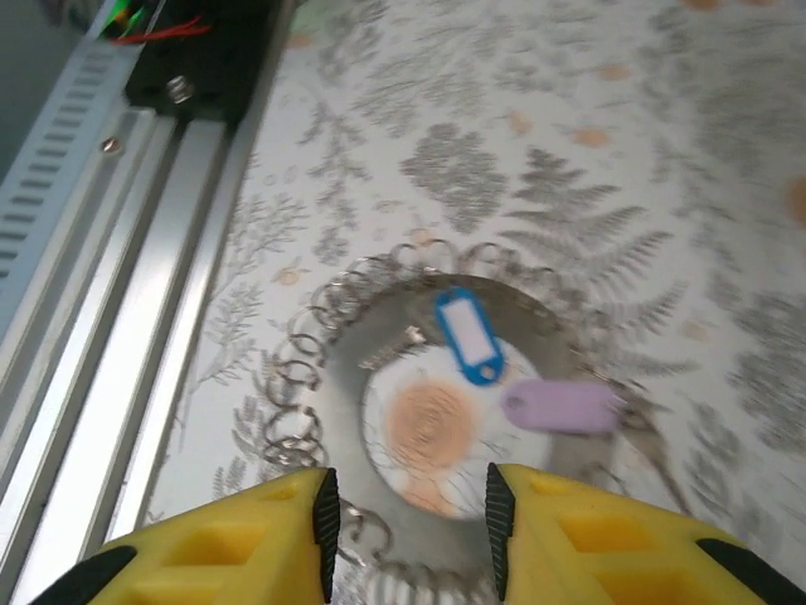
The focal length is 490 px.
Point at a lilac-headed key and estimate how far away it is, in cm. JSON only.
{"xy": [561, 407], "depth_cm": 22.4}
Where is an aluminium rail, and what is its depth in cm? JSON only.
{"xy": [113, 290], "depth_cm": 24.5}
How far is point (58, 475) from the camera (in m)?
0.21
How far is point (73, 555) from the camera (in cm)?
19.7
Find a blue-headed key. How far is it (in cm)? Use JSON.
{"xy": [470, 335], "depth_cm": 23.5}
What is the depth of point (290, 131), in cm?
28.6
